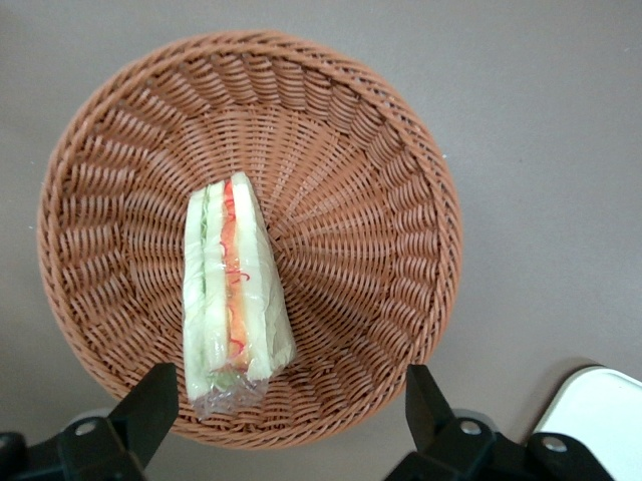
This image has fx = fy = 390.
Width of the basket please. (Unit: metres) Digits only.
0.291

distance camera the basket
(Unit: metres) Digits only.
0.306

Which one is closer up, the sandwich or the tray?
sandwich

